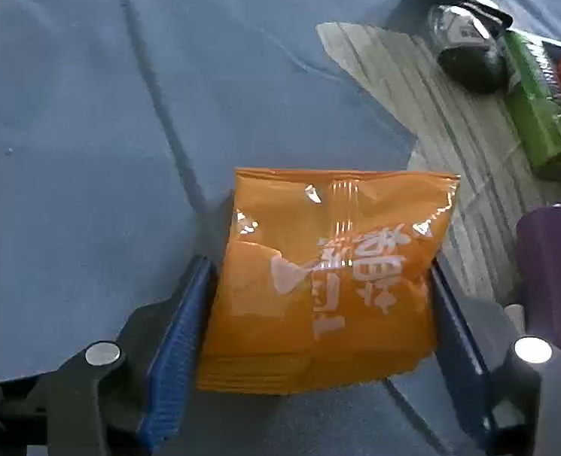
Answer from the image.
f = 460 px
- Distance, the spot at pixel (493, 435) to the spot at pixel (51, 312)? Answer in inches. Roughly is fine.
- 4 in or so.
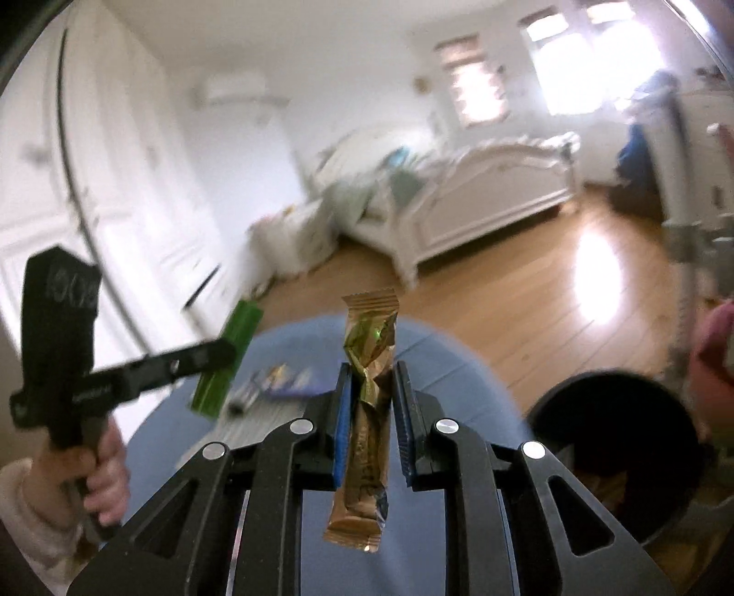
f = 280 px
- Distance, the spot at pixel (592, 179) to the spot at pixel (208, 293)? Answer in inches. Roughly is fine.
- 154 in or so.
